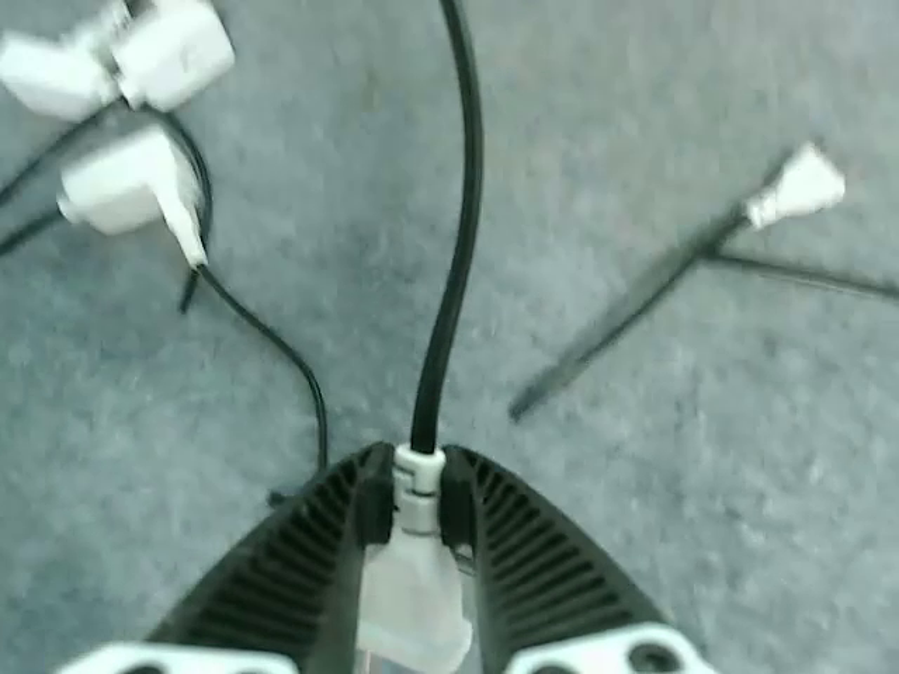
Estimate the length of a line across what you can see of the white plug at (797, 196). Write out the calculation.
Actual size ~ 3.7 cm
Endpoints: (766, 226), (832, 163)
Apparent size = sqrt((832 - 766)**2 + (226 - 163)**2) = 91 px
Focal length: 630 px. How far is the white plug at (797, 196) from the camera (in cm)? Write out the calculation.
Distance from the camera = focal length * actual size / apparent size = 630 * 3.7 / 91 = 25.6 cm
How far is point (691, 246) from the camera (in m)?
0.267
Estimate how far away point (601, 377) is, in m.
0.254
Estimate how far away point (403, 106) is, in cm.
30.0
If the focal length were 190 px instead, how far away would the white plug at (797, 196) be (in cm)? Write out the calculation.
Distance from the camera = focal length * actual size / apparent size = 190 * 3.7 / 91 = 7.7 cm
